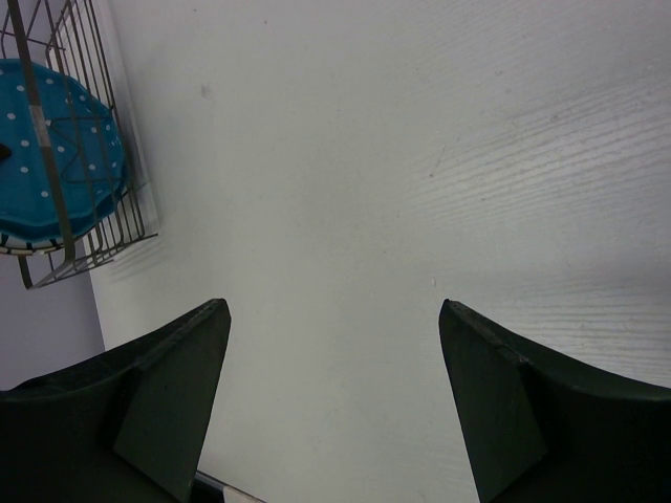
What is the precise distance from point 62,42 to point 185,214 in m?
0.44

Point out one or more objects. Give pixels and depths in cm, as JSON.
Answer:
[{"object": "counter", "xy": [419, 157], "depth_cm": 26.1}]

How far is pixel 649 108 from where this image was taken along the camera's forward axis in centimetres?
18.0

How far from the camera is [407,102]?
26.1 centimetres

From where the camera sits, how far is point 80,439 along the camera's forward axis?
0.210 feet

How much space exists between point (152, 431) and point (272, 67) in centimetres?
31.8

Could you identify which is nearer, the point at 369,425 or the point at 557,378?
the point at 557,378

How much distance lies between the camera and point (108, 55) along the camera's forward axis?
0.56m

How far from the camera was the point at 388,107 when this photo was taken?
27.1cm

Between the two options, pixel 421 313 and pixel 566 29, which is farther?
pixel 421 313

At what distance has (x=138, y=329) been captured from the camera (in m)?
0.62

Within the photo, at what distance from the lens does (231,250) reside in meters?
0.42

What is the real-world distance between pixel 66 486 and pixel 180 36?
466 millimetres

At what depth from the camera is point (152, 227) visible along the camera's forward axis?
1.771 feet

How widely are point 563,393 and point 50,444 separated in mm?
78

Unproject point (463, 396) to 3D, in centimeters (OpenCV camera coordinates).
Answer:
(3.8, 4.3, 11.9)

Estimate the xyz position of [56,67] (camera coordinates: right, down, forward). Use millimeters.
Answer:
(-463, -307, 686)
